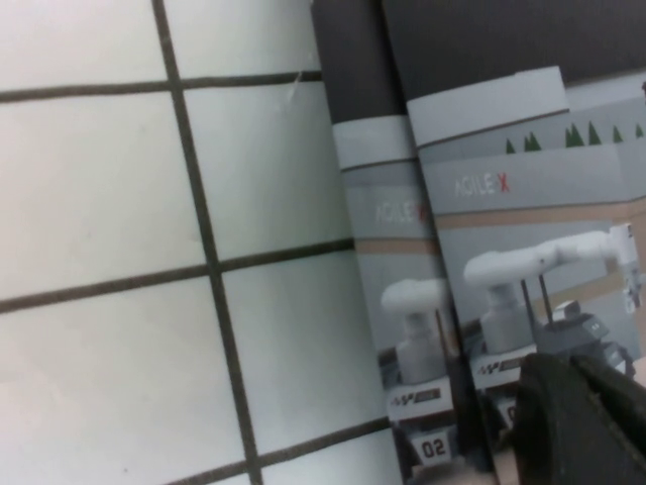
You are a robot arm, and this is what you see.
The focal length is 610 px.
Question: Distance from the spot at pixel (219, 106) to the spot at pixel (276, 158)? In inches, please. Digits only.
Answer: 0.8

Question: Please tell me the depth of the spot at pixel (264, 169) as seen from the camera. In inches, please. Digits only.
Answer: 6.7

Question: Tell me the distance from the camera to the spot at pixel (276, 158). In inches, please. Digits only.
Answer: 6.7

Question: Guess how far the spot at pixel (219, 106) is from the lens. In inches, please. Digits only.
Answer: 6.6

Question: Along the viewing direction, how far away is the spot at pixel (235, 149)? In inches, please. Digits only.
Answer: 6.6

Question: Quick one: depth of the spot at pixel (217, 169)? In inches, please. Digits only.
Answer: 6.5

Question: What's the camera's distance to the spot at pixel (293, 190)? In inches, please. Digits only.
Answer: 6.7

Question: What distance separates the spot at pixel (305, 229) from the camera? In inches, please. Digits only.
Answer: 6.7

